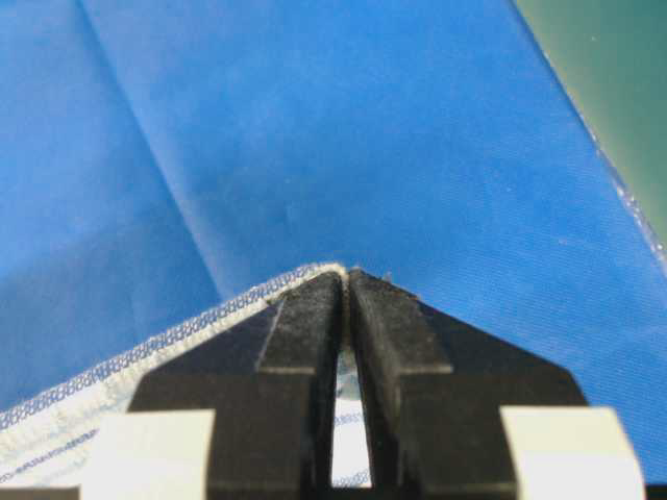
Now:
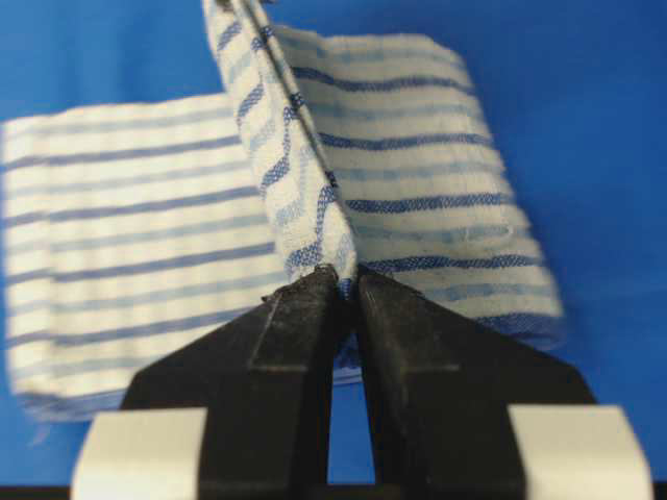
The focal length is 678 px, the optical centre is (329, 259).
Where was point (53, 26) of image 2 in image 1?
out of view
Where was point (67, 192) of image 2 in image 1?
out of view
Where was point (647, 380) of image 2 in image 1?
out of view
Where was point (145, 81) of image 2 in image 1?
out of view
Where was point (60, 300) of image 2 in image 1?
out of view
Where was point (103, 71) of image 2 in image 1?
out of view
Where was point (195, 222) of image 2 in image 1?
out of view
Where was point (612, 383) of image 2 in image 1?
out of view
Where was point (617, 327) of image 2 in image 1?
out of view
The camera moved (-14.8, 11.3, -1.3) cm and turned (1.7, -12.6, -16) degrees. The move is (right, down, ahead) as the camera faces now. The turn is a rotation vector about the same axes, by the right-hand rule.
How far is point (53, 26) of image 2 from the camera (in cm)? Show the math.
Match in image 1: out of view, so can't triangulate
Estimated depth ≈ 32.0 cm
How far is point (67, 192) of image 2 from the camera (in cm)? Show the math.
Match in image 1: out of view, so can't triangulate
Estimated depth ≈ 28.4 cm
